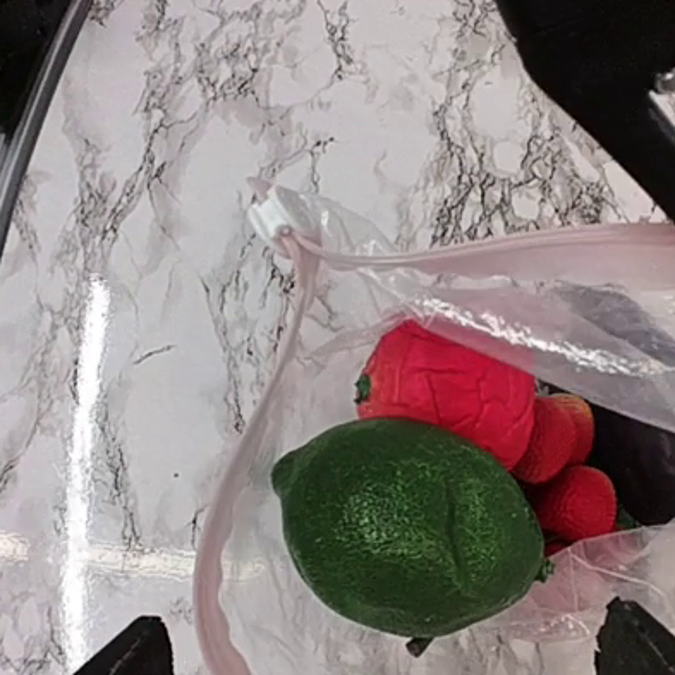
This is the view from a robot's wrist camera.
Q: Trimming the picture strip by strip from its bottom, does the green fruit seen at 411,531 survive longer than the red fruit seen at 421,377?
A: No
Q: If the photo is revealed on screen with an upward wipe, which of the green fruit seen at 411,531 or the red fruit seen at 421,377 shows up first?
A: The green fruit
